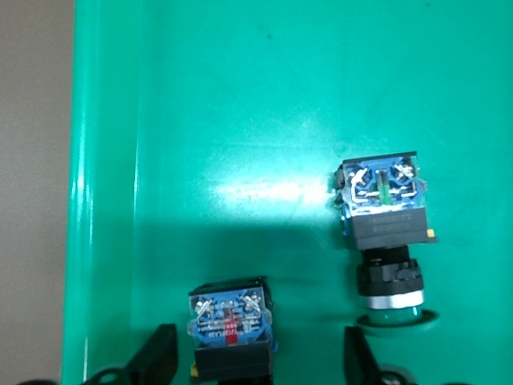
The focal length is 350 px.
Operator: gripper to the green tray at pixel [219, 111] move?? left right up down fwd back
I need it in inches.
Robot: Shift 0.9 inches left, 4.4 inches up and 1.1 inches forward.
